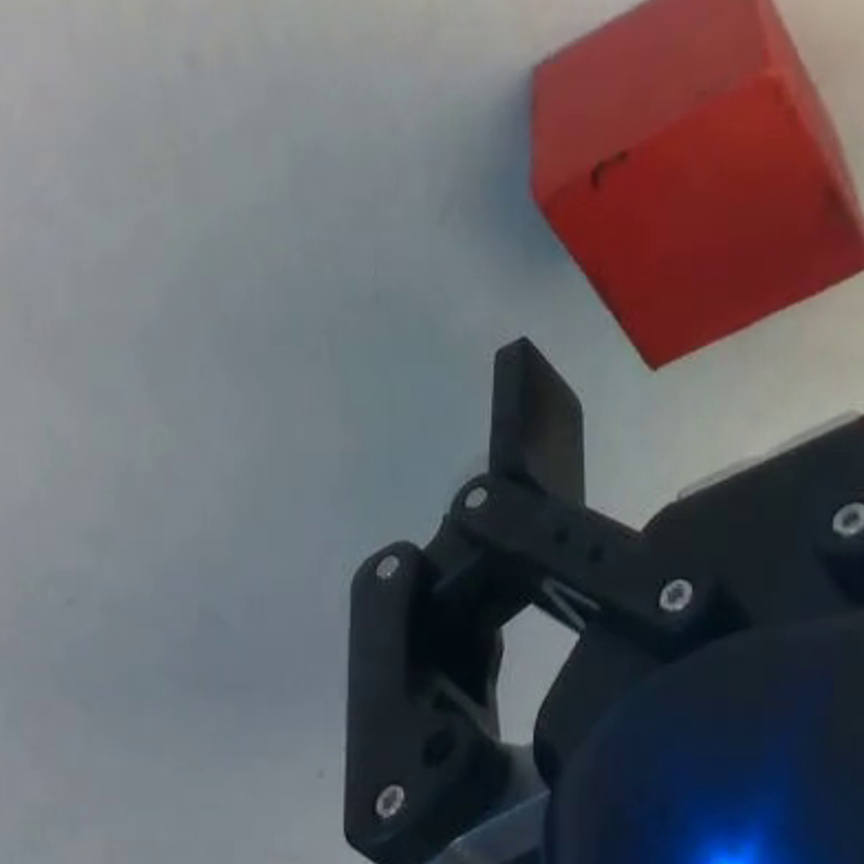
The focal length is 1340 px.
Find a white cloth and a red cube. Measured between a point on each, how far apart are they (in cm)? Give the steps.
White cloth: pixel (146, 221), depth ~ 30.4 cm
Red cube: pixel (697, 153), depth ~ 23.8 cm
Offset across the image ~ 11.9 cm
Depth offset = 30.4 - 23.8 = 6.6 cm
Distance = sqrt(offset across the image**2 + depth offset**2) = sqrt(11.9**2 + 6.6**2) = 13.6 cm
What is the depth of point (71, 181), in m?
0.297
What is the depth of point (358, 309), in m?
0.321
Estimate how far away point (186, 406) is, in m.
0.340
